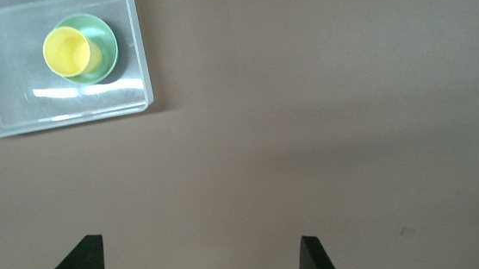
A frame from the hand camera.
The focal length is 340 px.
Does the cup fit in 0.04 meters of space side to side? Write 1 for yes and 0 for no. 0
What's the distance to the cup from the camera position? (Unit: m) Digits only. 0.565
